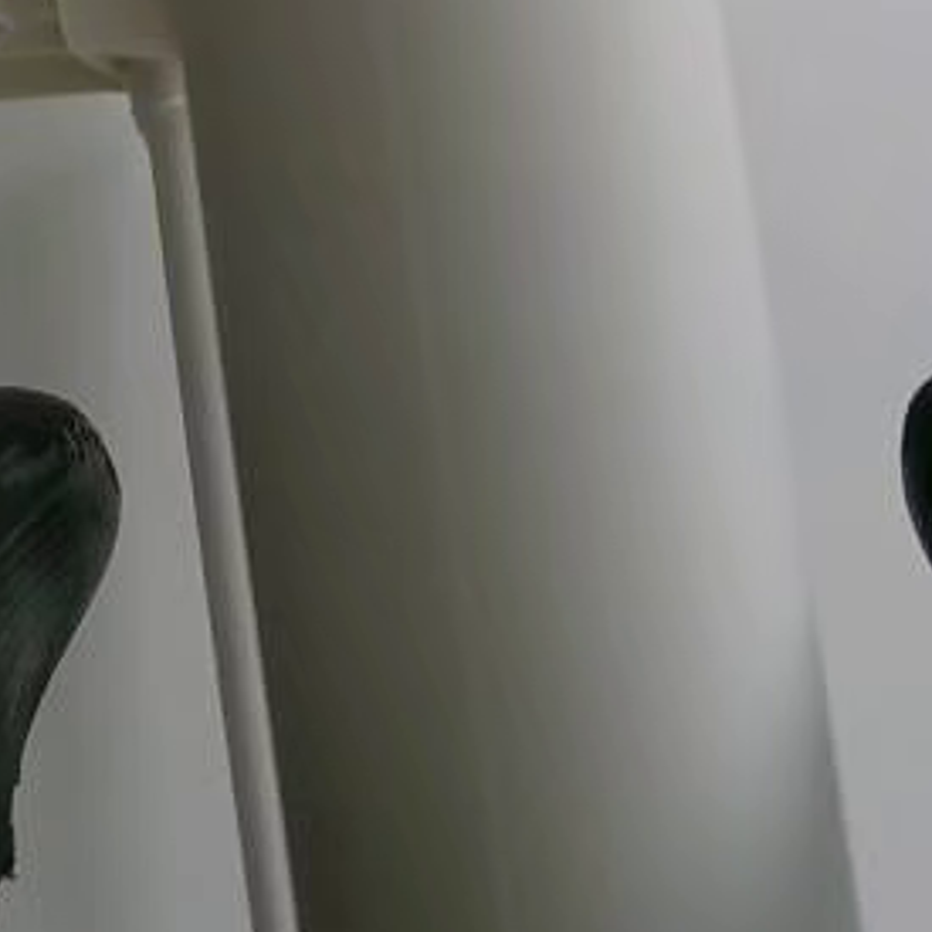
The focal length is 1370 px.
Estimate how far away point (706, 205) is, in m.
0.082
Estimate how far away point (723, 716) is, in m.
0.076
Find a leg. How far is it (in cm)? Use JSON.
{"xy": [466, 337], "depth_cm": 7.7}
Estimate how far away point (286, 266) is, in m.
0.081
